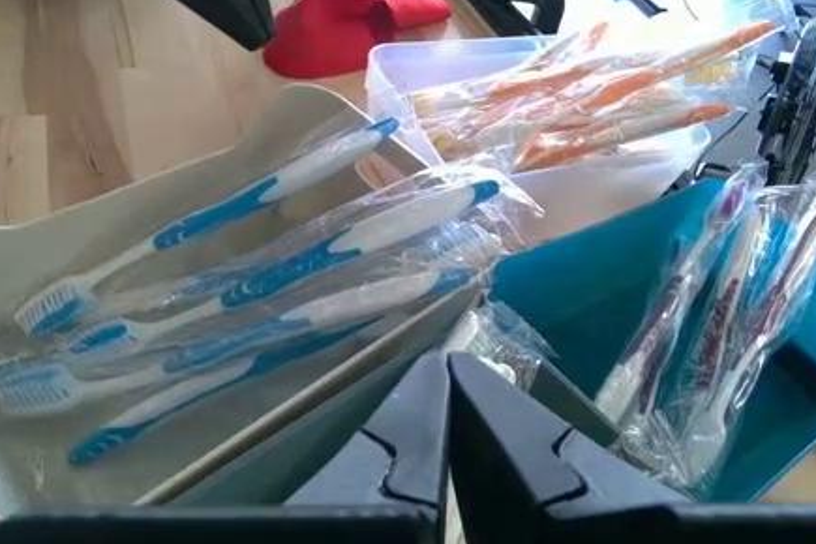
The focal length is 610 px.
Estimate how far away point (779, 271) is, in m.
0.29
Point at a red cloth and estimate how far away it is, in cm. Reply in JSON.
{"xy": [344, 17], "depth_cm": 45.3}
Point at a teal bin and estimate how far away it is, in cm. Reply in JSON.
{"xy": [578, 286], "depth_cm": 32.0}
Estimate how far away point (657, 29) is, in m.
0.39
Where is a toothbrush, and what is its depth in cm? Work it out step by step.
Location: (53, 308)
Edge pixels: (21, 327), (377, 122)
Size in the image = √((377 - 21)² + (327 - 122)²) = 411 px
True size ≈ 17.1 cm
Depth = focal length · true size / size in the image = 610 · 17.1 / 411 = 25.4 cm
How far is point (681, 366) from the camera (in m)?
0.28
